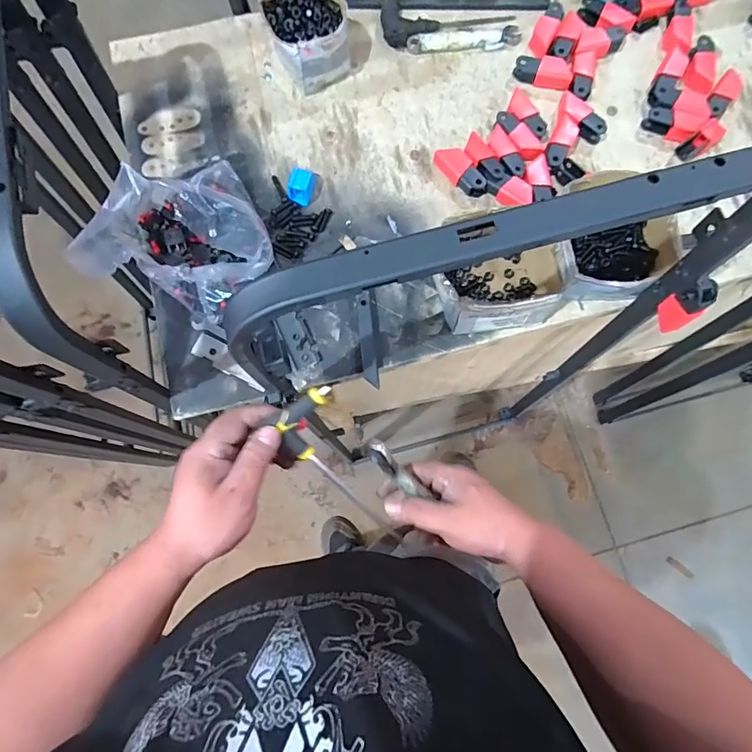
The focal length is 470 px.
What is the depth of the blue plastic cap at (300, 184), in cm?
68.3
